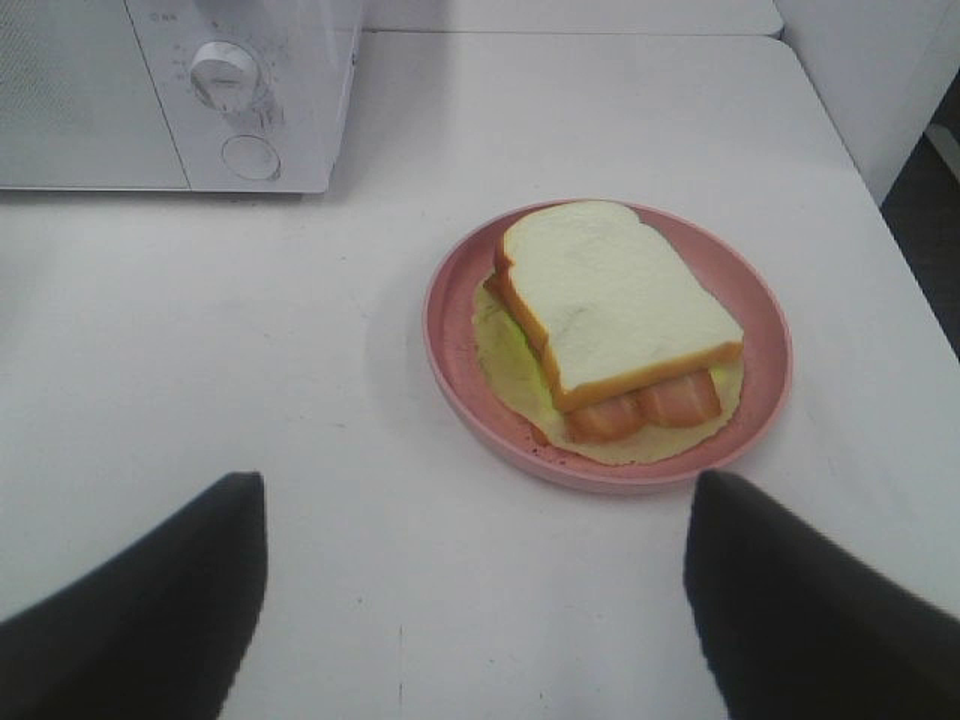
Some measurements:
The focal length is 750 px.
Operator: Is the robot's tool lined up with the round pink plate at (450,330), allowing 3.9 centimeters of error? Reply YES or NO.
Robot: NO
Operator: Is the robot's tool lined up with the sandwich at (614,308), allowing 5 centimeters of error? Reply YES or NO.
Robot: NO
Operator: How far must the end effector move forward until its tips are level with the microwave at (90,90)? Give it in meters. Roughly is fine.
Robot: 0.38 meters
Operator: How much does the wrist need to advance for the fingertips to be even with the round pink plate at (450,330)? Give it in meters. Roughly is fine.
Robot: 0.32 meters
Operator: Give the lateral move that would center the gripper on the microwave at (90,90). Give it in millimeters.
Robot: 224 millimeters left
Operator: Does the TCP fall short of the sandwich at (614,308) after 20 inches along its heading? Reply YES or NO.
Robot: NO
